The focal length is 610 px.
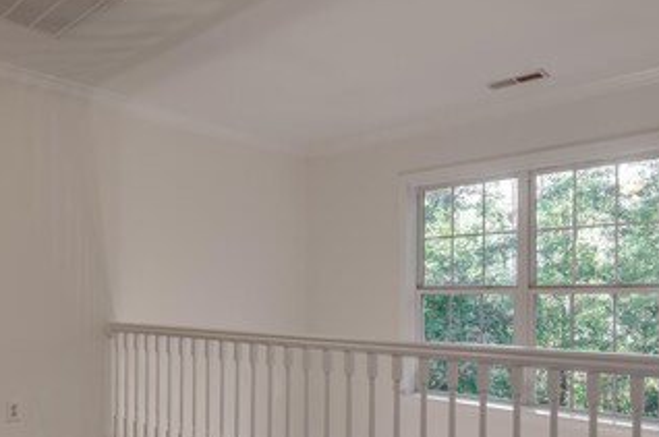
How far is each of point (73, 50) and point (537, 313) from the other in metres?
3.15

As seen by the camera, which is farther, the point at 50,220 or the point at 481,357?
the point at 50,220

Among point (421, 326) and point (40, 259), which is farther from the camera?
point (421, 326)

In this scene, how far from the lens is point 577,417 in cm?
357

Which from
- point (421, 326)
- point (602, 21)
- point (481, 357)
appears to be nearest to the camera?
point (481, 357)

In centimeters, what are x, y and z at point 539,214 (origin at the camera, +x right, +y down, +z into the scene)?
(134, 0, 405)

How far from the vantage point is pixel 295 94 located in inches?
157

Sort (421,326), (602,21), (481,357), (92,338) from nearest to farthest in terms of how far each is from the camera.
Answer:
(481,357) < (602,21) < (92,338) < (421,326)

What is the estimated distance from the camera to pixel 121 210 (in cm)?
391

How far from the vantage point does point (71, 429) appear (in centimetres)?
342

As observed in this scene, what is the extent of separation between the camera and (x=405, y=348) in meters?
2.25

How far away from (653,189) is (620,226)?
264 mm

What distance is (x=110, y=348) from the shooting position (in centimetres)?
368

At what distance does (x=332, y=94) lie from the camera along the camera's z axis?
13.1 ft

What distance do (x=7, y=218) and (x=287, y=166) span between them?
2373 mm

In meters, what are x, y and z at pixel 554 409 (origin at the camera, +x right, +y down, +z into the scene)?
(0.71, 0.61, 1.92)

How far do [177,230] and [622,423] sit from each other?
305cm

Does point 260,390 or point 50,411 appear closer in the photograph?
point 50,411

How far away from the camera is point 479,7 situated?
286 centimetres

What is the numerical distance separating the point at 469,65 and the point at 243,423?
2939mm

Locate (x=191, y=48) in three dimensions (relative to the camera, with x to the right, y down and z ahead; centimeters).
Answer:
(-74, -87, 331)

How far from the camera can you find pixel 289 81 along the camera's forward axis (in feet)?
12.4

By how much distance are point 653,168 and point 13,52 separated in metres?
3.56
